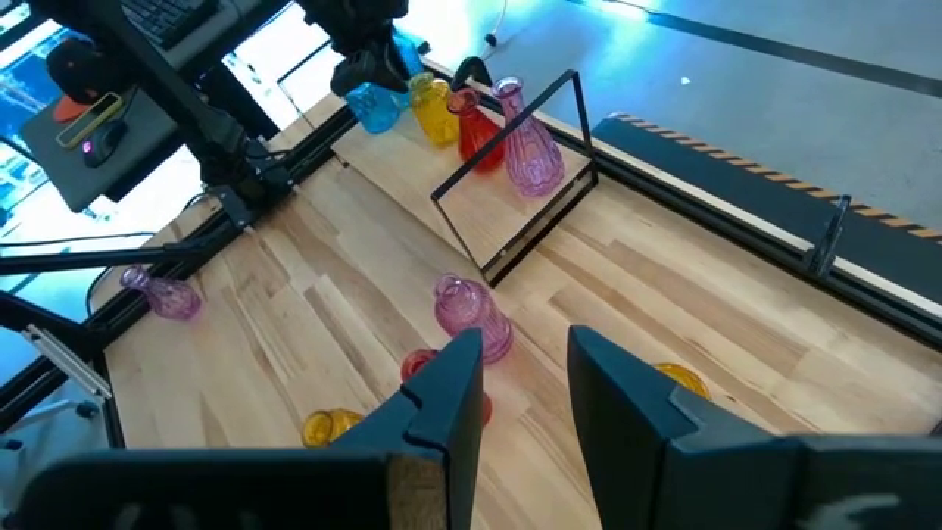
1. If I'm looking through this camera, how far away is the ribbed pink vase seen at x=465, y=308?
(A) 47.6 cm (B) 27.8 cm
A
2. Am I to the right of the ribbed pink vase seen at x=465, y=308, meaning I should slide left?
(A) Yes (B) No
A
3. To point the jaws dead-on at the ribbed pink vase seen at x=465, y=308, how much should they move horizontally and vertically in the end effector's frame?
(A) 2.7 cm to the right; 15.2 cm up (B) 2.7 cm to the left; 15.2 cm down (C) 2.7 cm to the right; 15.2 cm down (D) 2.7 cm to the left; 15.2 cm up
B
